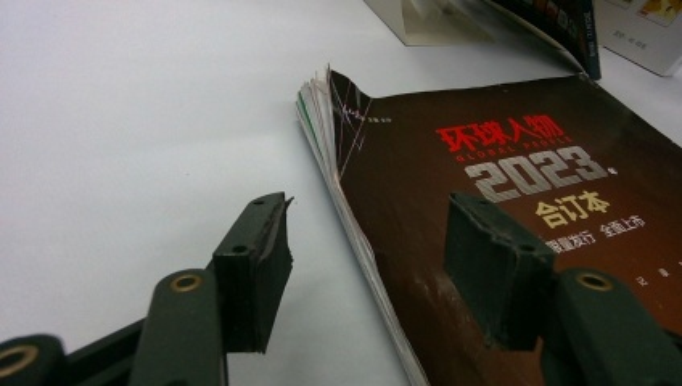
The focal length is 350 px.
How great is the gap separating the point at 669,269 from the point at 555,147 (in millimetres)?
75

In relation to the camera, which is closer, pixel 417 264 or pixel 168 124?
pixel 417 264

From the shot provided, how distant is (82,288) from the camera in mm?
112

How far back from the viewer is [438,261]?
0.431 feet

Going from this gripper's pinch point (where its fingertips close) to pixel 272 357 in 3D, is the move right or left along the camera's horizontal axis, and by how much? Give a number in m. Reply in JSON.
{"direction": "left", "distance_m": 0.030}

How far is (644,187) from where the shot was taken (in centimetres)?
17.6

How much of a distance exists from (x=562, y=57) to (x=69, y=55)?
0.344 metres

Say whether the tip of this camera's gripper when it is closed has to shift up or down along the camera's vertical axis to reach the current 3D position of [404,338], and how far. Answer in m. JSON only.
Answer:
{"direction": "down", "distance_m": 0.038}

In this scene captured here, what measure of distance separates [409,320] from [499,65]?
21.8 centimetres

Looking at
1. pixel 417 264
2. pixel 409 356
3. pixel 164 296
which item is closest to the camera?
pixel 164 296

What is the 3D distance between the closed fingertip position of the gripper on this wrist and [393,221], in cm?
3.0

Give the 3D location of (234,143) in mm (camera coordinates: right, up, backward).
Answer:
(-50, 23, -165)

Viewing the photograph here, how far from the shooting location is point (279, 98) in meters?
0.193

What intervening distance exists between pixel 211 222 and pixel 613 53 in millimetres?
356

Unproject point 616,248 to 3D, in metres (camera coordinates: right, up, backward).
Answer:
(0.118, -0.023, -0.147)

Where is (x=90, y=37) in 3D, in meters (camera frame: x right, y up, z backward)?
(-0.151, 0.094, -0.209)

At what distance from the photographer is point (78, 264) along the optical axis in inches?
4.58

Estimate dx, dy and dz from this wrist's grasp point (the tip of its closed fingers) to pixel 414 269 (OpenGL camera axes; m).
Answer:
(0.017, -0.020, -0.014)

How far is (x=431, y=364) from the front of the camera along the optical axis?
106 millimetres

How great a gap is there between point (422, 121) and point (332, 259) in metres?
0.097

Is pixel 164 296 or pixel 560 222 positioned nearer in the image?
pixel 164 296

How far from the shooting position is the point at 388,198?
0.485ft

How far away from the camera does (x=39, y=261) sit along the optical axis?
0.378 feet

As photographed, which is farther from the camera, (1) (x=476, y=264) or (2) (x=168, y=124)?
(2) (x=168, y=124)

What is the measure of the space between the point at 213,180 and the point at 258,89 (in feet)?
0.237

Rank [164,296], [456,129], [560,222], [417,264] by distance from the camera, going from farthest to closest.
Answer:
[456,129], [560,222], [417,264], [164,296]

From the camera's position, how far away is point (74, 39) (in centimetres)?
20.5
